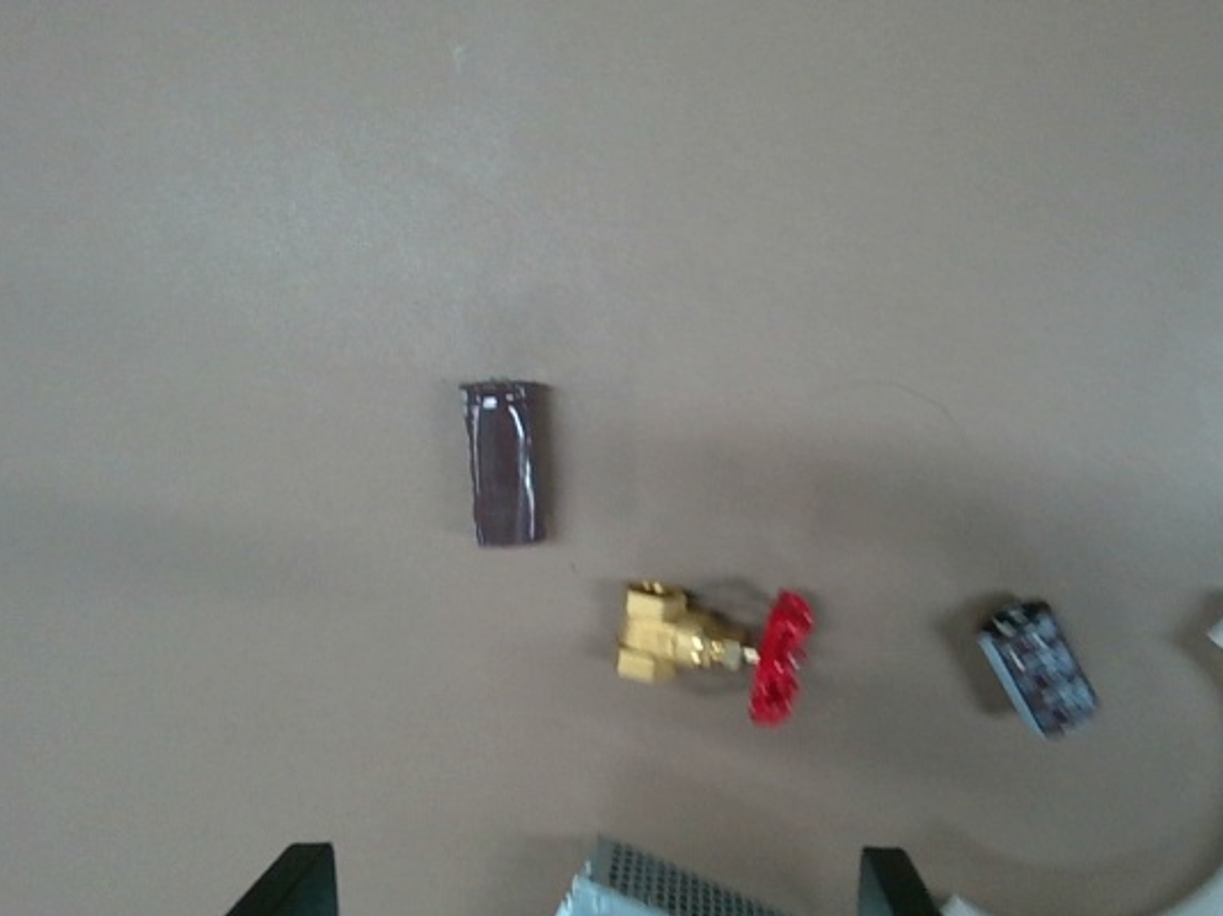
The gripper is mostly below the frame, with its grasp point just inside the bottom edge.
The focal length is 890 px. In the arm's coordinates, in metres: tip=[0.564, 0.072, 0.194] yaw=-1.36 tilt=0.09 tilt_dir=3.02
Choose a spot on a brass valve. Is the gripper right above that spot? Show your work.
Brass valve: pixel (669, 635)
Where the gripper would land: (640, 638)
Error right in the picture ≈ 0.012 m
Error up in the picture ≈ 0.002 m
Picture right, in the arm's axes = (cos(yaw), sin(yaw)) = (cos(-1.36), sin(-1.36)) = (0.209, -0.978)
Picture up, in the arm's axes = (-sin(yaw), cos(yaw)) = (0.978, 0.209)
Move = error right * picture right + error up * picture up = 0.012 * (0.209, -0.978) + 0.002 * (0.978, 0.209) = (0.004, -0.011) m
Target = tip + move = (0.564, 0.072) + (0.004, -0.011) = (0.568, 0.061) m
Distance to move = sqrt(0.004^2 + (-0.011)^2) = 0.012 m
Lined up (within 0.02 m)? 0.012 < 0.02, so yes
